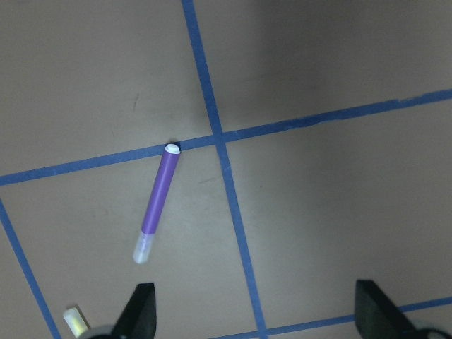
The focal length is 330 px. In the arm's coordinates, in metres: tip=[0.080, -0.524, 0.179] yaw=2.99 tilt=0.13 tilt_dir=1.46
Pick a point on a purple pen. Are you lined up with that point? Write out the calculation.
Purple pen: pixel (171, 153)
Spot straight below the gripper: (239, 184)
Error right in the image ≈ -0.064 m
Error up in the image ≈ 0.036 m
Image right, in the arm's axes = (cos(yaw), sin(yaw)) = (cos(2.99), sin(2.99)) = (-0.989, 0.151)
Image up, in the arm's axes = (-sin(yaw), cos(yaw)) = (-0.151, -0.989)
Move = error right · image right + error up · image up = -0.064 · (-0.989, 0.151) + 0.036 · (-0.151, -0.989) = (0.058, -0.045) m
New position = tip + move = (0.080, -0.524) + (0.058, -0.045) = (0.138, -0.569) m
Length of the move = √(0.058² + (-0.045)²) = 0.073 m
Lined up (within 0.02 m)? 0.073 ≥ 0.02, so no
